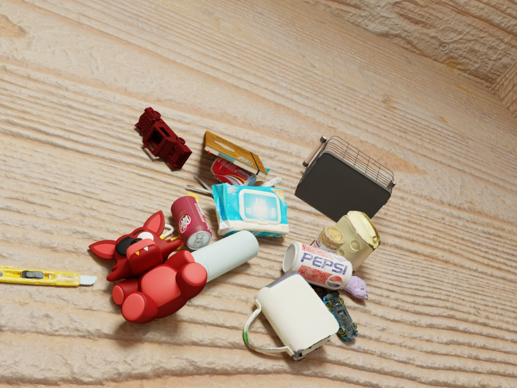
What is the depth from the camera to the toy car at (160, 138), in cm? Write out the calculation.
Edge pixels: (139, 117), (183, 164)
Real size across the line of sight ≈ 15.7 cm
Size in pixels = √((183 - 139)² + (164 - 117)²) = 64 px
Focal length ≈ 490 px
Depth = focal length · real size / size in pixels = 490 · 15.7 / 64 = 120.2 cm
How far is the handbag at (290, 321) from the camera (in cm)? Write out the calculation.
Edge pixels: (248, 347), (318, 295)
Real size across the line of sight ≈ 17.0 cm
Size in pixels = √((318 - 248)² + (347 - 295)²) = 87 px
Depth = focal length · real size / size in pixels = 490 · 17.0 / 87 = 95.7 cm
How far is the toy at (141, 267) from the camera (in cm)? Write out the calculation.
Edge pixels: (133, 231), (173, 313)
Real size across the line of sight ≈ 16.3 cm
Size in pixels = √((173 - 133)² + (313 - 231)²) = 91 px
Depth = focal length · real size / size in pixels = 490 · 16.3 / 91 = 87.8 cm
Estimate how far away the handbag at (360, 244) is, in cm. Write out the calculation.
Edge pixels: (336, 253), (371, 219)
Real size across the line of sight ≈ 11.7 cm
Size in pixels = √((371 - 336)² + (253 - 219)²) = 49 px
Depth = focal length · real size / size in pixels = 490 · 11.7 / 49 = 117.0 cm
